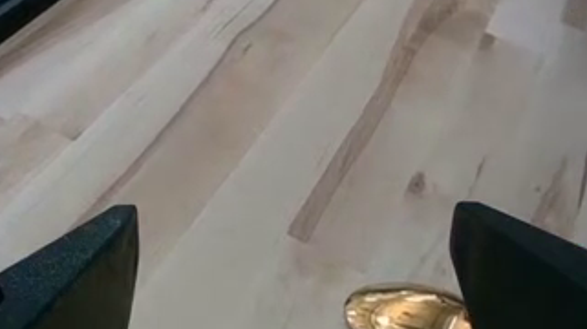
- What is the distance between the spot at <540, 22> and the spot at <558, 203>, measured point to point?
a: 167 millimetres b: 254 millimetres
- a: 167 millimetres
- What is the distance between the spot at <357, 178> and the spot at <302, 125>, measured point to point?
a: 83 millimetres b: 48 millimetres c: 142 millimetres
- b: 48 millimetres
- What is the distance between the spot at <518, 203> and the spot at <181, 326>, measured point to point?
a: 194 millimetres b: 133 millimetres c: 91 millimetres
- a: 194 millimetres
